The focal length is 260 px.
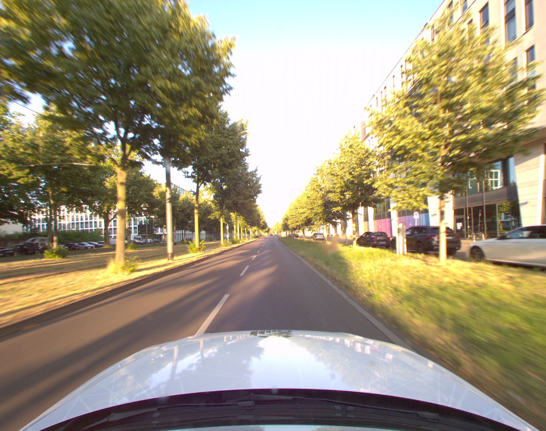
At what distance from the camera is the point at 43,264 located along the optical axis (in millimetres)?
15013

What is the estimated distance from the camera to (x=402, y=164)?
10006mm

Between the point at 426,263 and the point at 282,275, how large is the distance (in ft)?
18.6

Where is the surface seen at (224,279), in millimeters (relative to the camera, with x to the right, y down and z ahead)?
(-1655, 2135, 8464)

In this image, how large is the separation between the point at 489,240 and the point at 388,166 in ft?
14.7

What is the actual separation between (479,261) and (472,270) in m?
1.47

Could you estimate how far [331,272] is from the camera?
9.06 meters

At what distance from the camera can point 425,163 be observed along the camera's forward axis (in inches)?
386

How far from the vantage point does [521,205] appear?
20.2 m

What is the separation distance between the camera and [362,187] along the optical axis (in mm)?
18046

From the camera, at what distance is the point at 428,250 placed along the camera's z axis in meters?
14.2

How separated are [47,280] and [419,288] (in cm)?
1136

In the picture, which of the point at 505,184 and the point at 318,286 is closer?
the point at 318,286

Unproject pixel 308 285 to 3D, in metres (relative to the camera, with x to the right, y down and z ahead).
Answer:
(1.00, 2.00, 7.27)

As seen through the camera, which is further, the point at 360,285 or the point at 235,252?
the point at 235,252

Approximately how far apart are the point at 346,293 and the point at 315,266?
5053 mm

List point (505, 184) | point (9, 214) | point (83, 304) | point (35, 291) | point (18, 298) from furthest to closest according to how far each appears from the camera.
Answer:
point (9, 214) → point (505, 184) → point (35, 291) → point (18, 298) → point (83, 304)

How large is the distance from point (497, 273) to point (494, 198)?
20559 millimetres

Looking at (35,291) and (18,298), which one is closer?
(18,298)

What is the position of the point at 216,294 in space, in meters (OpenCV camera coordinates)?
(-1.45, 2.01, 6.38)

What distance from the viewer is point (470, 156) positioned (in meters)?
10.1

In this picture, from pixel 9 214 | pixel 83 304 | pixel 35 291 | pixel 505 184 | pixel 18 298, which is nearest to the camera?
pixel 83 304

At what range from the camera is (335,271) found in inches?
357
